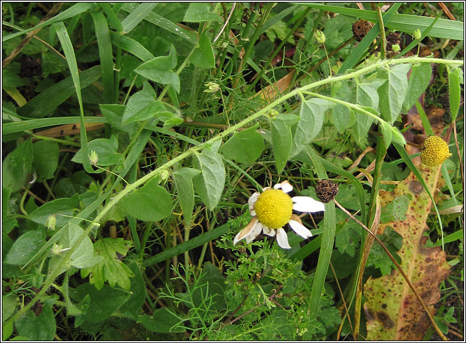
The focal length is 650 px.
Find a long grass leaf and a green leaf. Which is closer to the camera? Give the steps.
Long grass leaf: at (323, 245), depth ≈ 20.0 cm
Green leaf: at (209, 175), depth ≈ 17.0 cm
Comparison: 17.0 < 20.0
Closer to the camera: green leaf
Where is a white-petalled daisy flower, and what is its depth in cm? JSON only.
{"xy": [277, 214], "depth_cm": 18.1}
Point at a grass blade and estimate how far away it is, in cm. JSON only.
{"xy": [77, 85], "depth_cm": 18.6}
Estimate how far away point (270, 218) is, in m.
0.181
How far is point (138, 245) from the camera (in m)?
0.216
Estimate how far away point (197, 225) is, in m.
0.226
